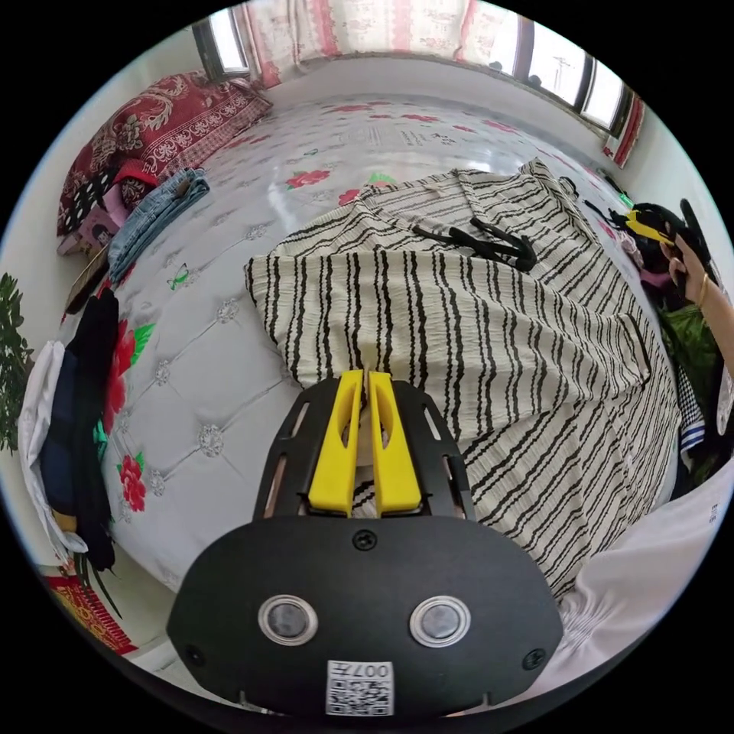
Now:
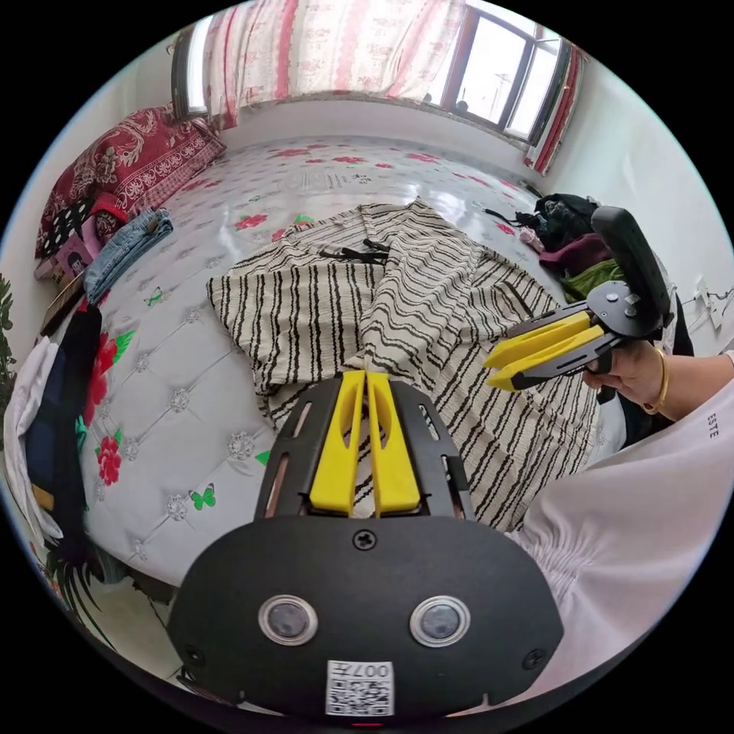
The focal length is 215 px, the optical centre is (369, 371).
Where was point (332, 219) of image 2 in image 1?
[421, 181]
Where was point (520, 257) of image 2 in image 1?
[626, 271]
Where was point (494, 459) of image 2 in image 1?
[576, 541]
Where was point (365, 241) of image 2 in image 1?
[472, 219]
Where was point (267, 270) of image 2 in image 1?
[335, 248]
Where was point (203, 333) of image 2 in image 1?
[241, 343]
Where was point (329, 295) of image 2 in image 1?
[443, 310]
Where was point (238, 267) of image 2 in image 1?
[291, 241]
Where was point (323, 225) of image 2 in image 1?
[411, 190]
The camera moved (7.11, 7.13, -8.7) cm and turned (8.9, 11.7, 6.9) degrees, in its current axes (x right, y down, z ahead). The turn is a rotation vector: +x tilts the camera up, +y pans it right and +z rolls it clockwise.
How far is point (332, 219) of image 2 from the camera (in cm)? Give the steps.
Match in image 1: (421, 181)
Lens distortion: too large to triangulate
Depth ~ 39.4 cm
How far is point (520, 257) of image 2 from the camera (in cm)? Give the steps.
Match in image 1: (626, 271)
Lens distortion: too large to triangulate
Depth ~ 44.6 cm
